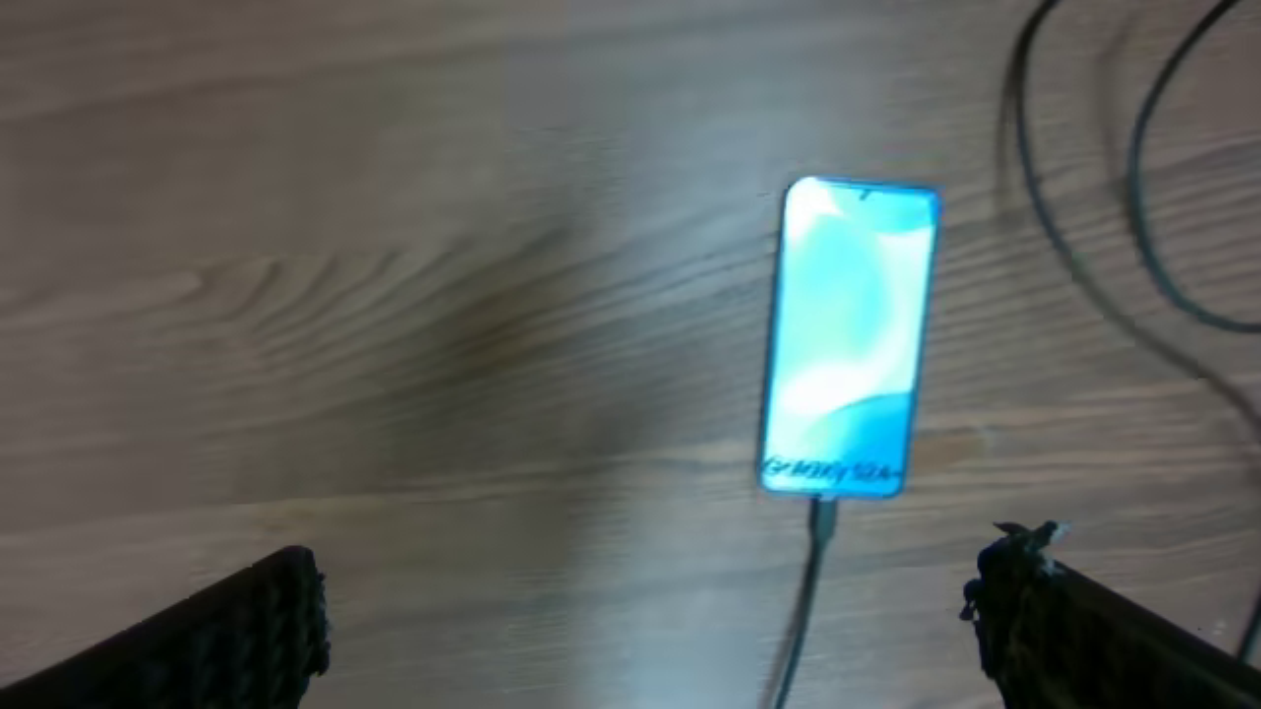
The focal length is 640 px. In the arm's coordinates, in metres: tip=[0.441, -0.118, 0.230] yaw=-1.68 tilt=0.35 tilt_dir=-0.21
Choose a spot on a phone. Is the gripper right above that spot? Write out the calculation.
Phone: at (860, 225)
Spot straight below the gripper: (612, 374)
Offset right in the image ≈ 0.120 m
Offset up in the image ≈ 0.077 m
Image right, in the arm's axes = (cos(yaw), sin(yaw)) = (cos(-1.68), sin(-1.68)) = (-0.109, -0.994)
Image up, in the arm's axes = (-sin(yaw), cos(yaw)) = (0.994, -0.109)
Move = offset right · image right + offset up · image up = 0.120 · (-0.109, -0.994) + 0.077 · (0.994, -0.109) = (0.063, -0.128) m
Goal = tip + move = (0.441, -0.118) + (0.063, -0.128) = (0.504, -0.246) m
Distance to move = √(0.063² + (-0.128)²) = 0.143 m
Lined up (within 0.02 m)? 0.143 ≥ 0.02, so no
